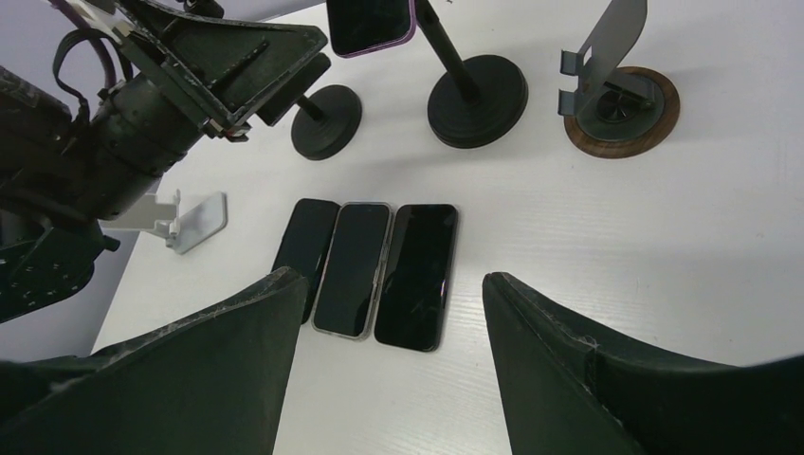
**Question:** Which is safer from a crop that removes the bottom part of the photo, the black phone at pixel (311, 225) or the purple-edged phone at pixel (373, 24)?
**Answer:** the purple-edged phone

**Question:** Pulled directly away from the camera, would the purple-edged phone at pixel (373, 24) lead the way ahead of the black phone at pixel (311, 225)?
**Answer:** no

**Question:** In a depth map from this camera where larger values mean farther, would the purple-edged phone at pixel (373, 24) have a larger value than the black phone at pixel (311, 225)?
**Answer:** no

